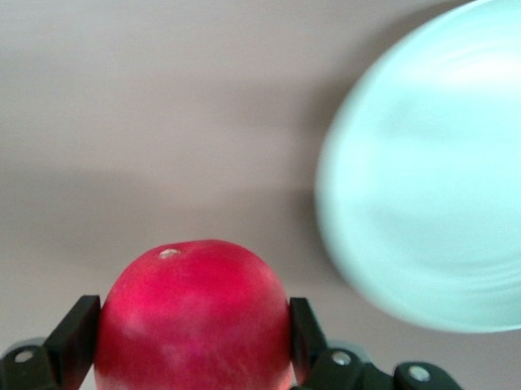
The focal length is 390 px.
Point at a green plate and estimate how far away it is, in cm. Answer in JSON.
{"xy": [429, 172], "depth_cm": 25.8}
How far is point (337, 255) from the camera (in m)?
0.269
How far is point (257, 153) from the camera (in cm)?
26.8
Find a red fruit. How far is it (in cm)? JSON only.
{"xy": [194, 330], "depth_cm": 12.4}
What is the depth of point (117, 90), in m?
0.262
